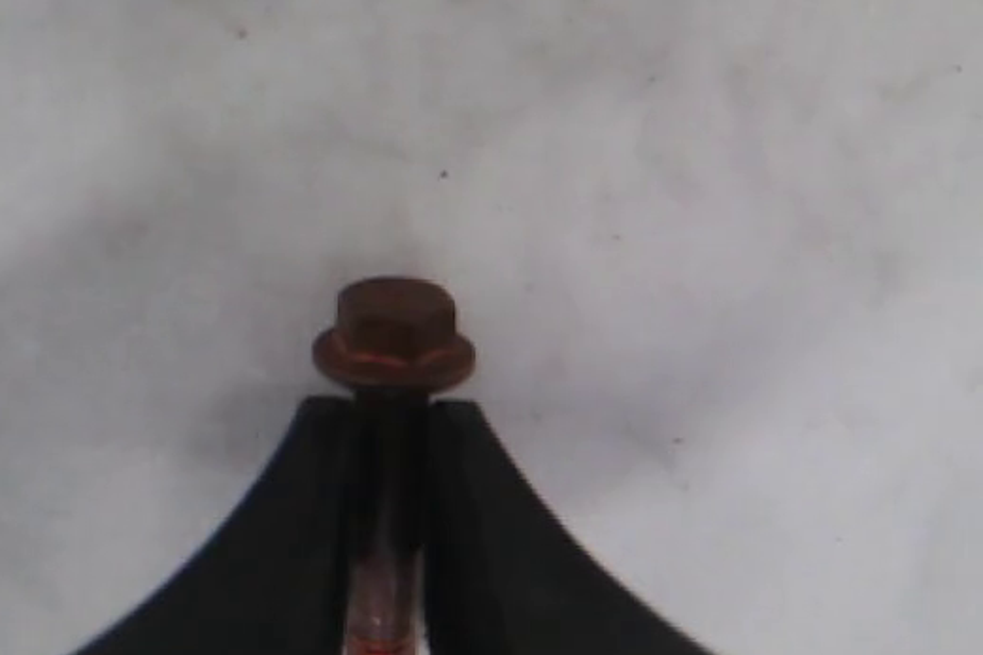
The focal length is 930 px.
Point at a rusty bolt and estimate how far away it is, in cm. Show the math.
Pixel: (393, 340)
Edges: (328, 330), (461, 337)
Size in pixels = √((461 - 328)² + (337 - 330)²) = 133 px
Physical size ≈ 1.6 cm
Depth = focal length · physical size / size in pixels = 930 · 1.6 / 133 = 11.2 cm
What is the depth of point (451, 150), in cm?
12.5
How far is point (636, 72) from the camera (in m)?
0.131
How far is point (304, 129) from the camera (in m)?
0.119
